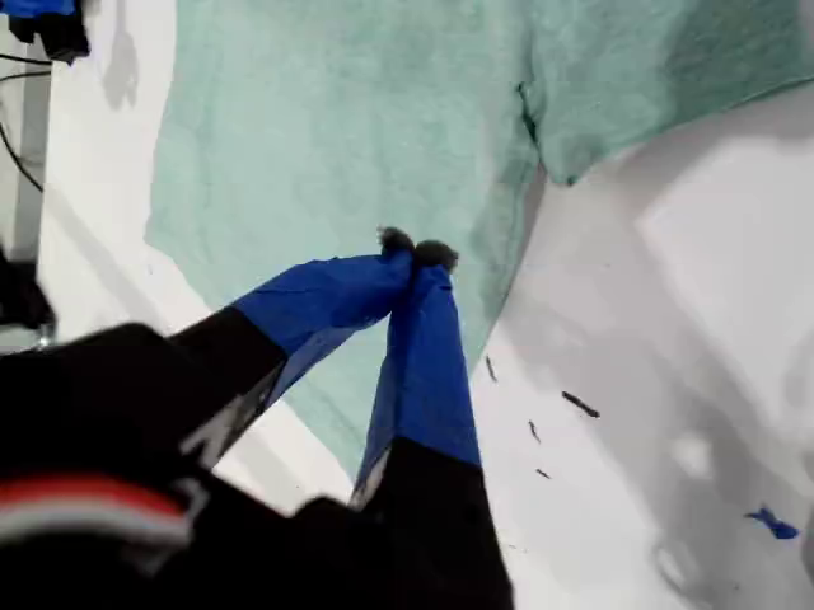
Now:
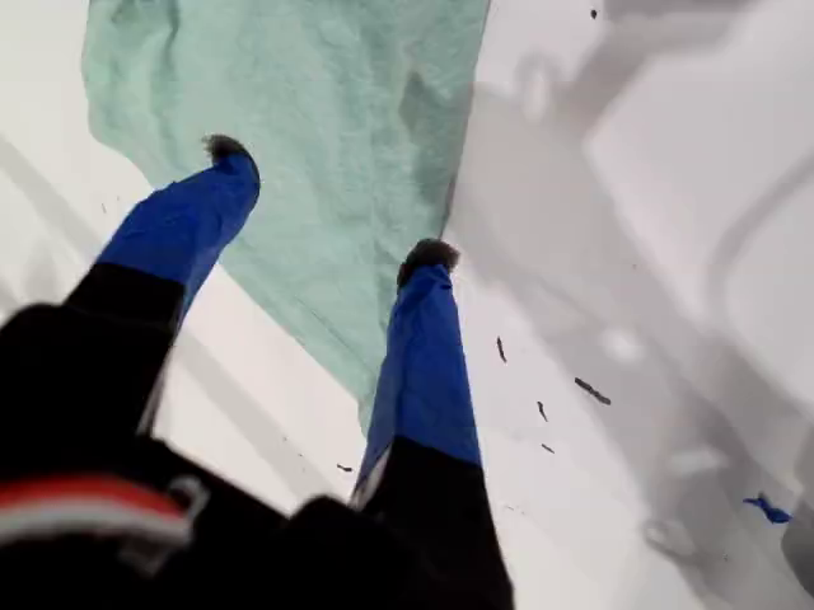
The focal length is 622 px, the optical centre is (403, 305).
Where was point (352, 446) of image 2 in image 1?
hidden
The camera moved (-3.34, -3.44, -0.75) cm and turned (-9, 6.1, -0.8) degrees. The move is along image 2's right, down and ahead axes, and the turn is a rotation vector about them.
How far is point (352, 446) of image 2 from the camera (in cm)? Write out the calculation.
Same point in image 1: hidden, so can't triangulate
Estimated depth ≈ 35.3 cm
